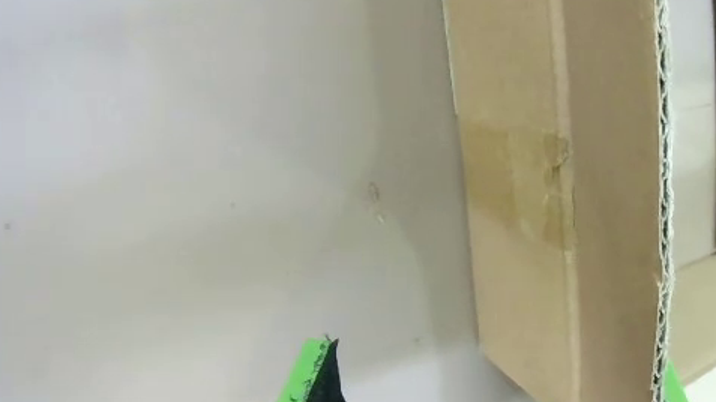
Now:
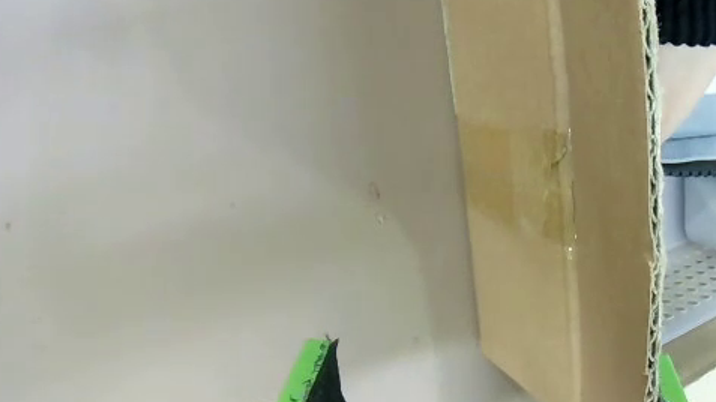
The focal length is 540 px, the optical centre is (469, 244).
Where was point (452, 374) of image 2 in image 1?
[452, 375]
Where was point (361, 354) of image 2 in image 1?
[361, 356]
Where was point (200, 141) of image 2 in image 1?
[199, 142]
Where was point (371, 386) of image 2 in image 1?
[372, 387]
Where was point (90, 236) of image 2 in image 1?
[89, 237]
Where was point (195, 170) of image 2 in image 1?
[194, 171]
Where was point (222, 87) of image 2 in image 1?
[222, 88]
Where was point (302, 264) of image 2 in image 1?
[302, 266]
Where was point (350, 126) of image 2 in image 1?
[350, 127]
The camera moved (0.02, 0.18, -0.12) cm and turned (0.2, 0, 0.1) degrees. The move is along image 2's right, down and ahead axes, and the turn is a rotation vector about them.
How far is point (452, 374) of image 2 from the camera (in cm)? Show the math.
In image 1: (452, 375)
Lens distortion: small
With the camera's turn undone = (452, 375) rotated by (-0.2, 0, -0.1) degrees = (452, 377)
Shift in y = 377 - 374 = 3 px, too small to triangulate
Depth by eye ≈ 33.2 cm
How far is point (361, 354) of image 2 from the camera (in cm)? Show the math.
In image 1: (361, 356)
Lens distortion: small
With the camera's turn undone = (361, 356) rotated by (-0.2, 0, -0.1) degrees = (361, 358)
Shift in y = 358 - 354 = 4 px, too small to triangulate
Depth by eye ≈ 29.9 cm
